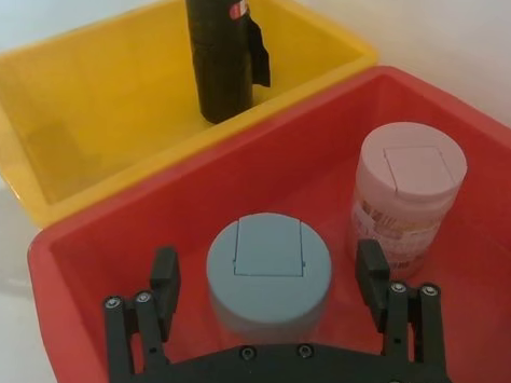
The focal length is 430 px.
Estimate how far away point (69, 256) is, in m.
0.196
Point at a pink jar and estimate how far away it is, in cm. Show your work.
Pixel: (413, 168)
Edges: (357, 174), (444, 217)
Apparent size = sqrt((444 - 357)**2 + (217 - 174)**2) = 97 px
Real size ~ 4.5 cm
Distance from the camera = focal length * real size / apparent size = 430 * 4.5 / 97 = 19.9 cm
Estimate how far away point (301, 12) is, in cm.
32.7
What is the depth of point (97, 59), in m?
0.333
